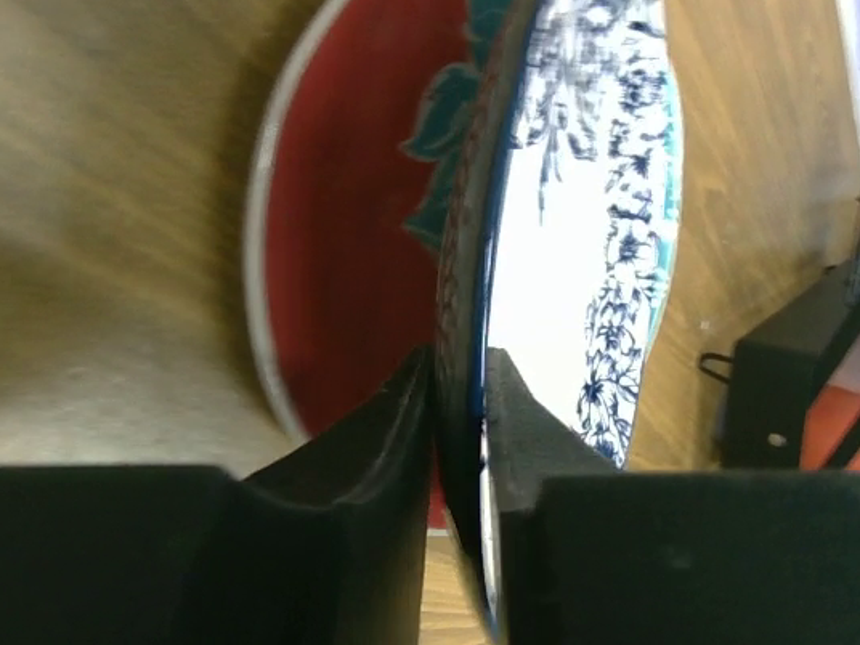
**The patterned dish near (x=565, y=212) sits toward which compass direction, west or east, if this photo was taken with the camera level and looking south?**
West.

**Which way, right or left, is the wrong direction to pan the camera to centre the patterned dish near (x=565, y=212)?**
Left.

